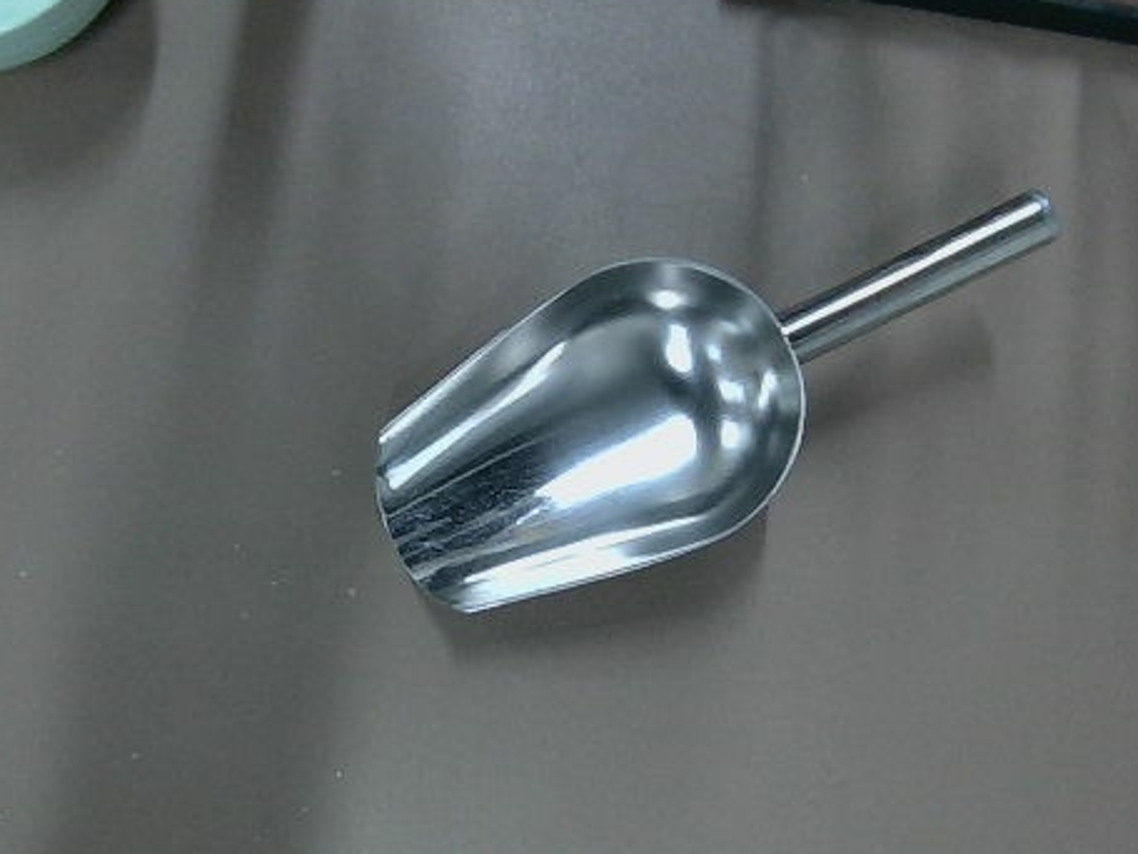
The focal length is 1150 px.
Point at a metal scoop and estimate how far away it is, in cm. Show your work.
Location: (617, 430)
Opposite edges: (392, 539), (1053, 208)
Size in the image = √((1053 − 392)² + (539 − 208)²) = 739 px
Actual size ≈ 23.9 cm
Depth = focal length × actual size ÷ size in the image = 1150 × 23.9 ÷ 739 = 37.2 cm
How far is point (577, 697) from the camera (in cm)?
40.2
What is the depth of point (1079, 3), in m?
0.42
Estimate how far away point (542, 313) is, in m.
0.38
